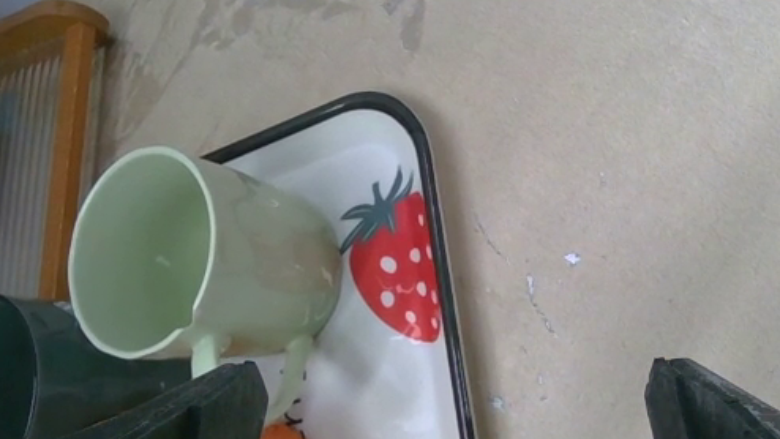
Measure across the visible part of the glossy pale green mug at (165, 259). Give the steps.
Real span: about 11.6 cm
Edges: (76, 221), (323, 326)
Span in the image = sqrt((323 - 76)^2 + (326 - 221)^2) = 268 px
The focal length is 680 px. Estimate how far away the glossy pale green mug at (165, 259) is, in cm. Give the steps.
Depth = focal length * real span / span in the image = 680 * 11.6 / 268 = 29.4 cm
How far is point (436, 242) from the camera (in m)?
0.303
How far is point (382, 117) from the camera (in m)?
0.331
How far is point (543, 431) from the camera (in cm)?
28.6
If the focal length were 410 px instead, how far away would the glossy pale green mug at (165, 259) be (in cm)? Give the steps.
Depth = focal length * real span / span in the image = 410 * 11.6 / 268 = 17.7 cm
